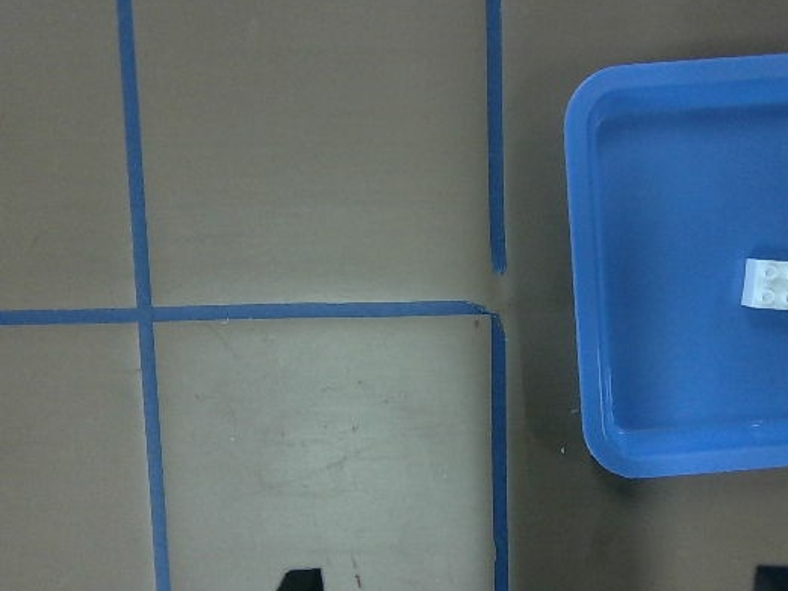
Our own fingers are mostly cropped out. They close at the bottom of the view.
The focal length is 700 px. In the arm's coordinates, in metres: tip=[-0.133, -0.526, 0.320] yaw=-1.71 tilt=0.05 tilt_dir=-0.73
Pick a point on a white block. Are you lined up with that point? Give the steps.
White block: pixel (775, 283)
Spot straight below the gripper: (495, 373)
Gap right in the picture ≈ 0.185 m
Gap up in the picture ≈ 0.059 m
Picture right, in the arm's axes = (cos(yaw), sin(yaw)) = (cos(-1.71), sin(-1.71)) = (-0.139, -0.990)
Picture up, in the arm's axes = (-sin(yaw), cos(yaw)) = (0.990, -0.139)
Move = gap right · picture right + gap up · picture up = 0.185 · (-0.139, -0.990) + 0.059 · (0.990, -0.139) = (0.033, -0.191) m
Goal = tip + move = (-0.133, -0.526) + (0.033, -0.191) = (-0.100, -0.717) m
Length of the move = √(0.033² + (-0.191)²) = 0.194 m
Lined up (within 0.02 m)? 0.194 ≥ 0.02, so no
